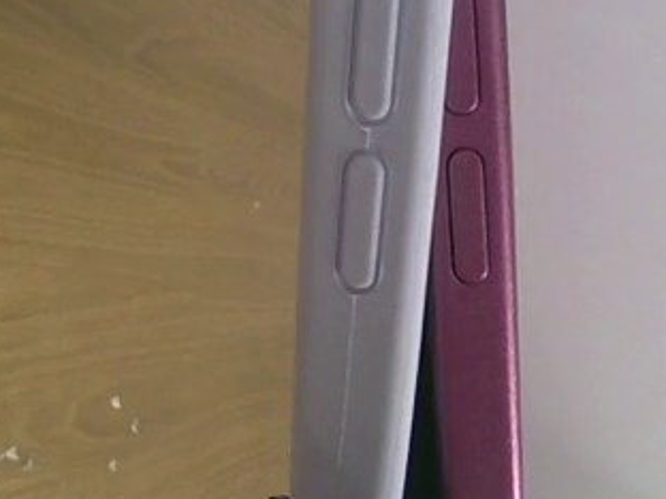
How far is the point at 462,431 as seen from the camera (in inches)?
3.21

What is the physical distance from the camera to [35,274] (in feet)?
1.239

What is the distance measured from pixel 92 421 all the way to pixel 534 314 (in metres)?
0.466

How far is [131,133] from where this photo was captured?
461mm

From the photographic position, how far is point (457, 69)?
8.7cm

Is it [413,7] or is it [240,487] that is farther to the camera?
[240,487]

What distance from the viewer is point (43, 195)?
386 millimetres

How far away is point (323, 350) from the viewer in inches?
2.82

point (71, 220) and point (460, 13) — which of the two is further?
point (71, 220)

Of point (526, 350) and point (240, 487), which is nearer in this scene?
point (240, 487)

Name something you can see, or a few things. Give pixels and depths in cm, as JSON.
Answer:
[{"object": "lilac case", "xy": [361, 167], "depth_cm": 6.8}]

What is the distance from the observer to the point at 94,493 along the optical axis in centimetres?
40.9

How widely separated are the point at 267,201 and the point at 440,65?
1.877 feet

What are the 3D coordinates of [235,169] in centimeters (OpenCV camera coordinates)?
(-6.8, -5.6, 58.5)

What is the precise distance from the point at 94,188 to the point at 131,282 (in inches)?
2.25

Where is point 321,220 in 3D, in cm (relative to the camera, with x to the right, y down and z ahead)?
(-0.1, -0.2, 7.0)

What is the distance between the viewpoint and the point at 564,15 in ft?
2.512

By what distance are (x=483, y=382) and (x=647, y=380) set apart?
0.707m
